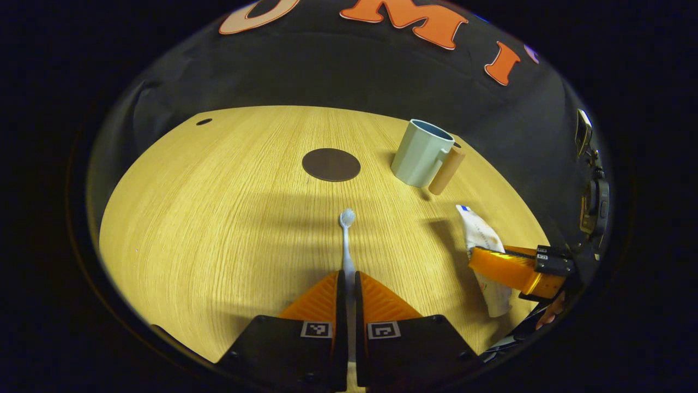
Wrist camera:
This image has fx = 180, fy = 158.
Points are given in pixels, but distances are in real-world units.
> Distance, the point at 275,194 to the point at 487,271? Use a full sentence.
The 3D distance between the point at 275,194 and the point at 487,271 comes to 11 inches.
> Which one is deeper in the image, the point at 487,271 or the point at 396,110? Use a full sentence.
Between the point at 487,271 and the point at 396,110, the one that lies farther from the camera is the point at 396,110.
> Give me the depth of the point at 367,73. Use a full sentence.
The point at 367,73 appears at a camera distance of 16 inches.
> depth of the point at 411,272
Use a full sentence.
The point at 411,272 lies at roughly 7 inches from the camera.
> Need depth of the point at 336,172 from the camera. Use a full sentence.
The distance between the lens and the point at 336,172 is 11 inches.
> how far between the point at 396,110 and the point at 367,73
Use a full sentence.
From the point at 396,110 to the point at 367,73 it is 8 inches.
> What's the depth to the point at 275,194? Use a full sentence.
The distance between the camera and the point at 275,194 comes out to 9 inches.
